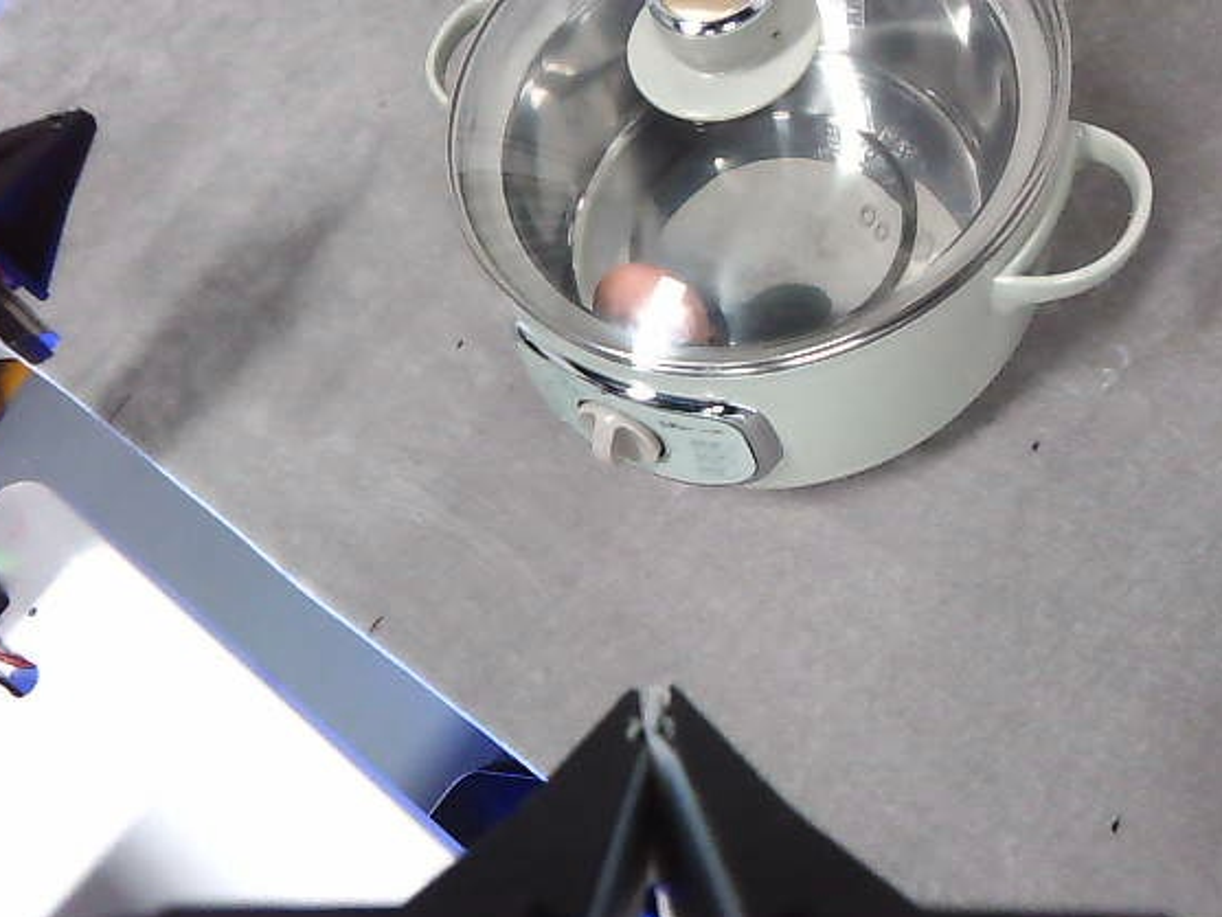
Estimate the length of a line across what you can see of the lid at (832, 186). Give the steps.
Real span ≈ 22.8 cm
Edge pixels: (455, 186), (1043, 186)
Apparent span = 1043 − 455 = 588 px
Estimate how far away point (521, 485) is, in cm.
50.7
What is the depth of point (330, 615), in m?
0.51
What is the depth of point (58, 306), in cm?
61.3
